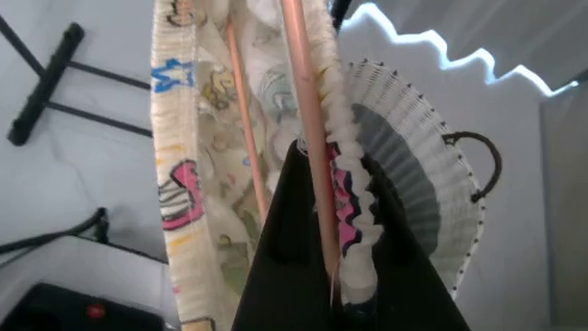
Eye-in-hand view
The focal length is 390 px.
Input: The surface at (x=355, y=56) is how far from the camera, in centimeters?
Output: 130.2 centimeters
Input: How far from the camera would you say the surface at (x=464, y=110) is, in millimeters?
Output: 1323 millimeters
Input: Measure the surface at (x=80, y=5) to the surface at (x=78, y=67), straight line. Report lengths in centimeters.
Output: 21.8 centimeters
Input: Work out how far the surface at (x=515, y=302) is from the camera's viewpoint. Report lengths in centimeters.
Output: 116.5 centimeters
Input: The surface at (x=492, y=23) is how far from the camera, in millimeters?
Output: 1227 millimeters
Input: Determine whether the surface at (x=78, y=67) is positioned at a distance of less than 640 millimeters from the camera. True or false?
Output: False
